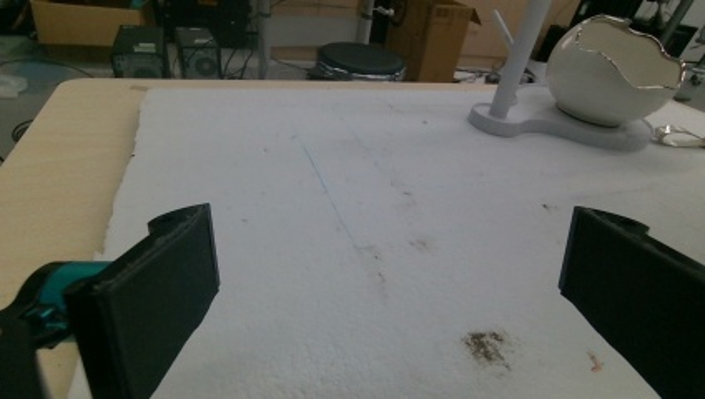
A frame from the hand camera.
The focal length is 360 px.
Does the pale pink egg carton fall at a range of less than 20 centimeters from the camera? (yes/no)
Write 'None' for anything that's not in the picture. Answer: None
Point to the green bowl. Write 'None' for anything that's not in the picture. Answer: None
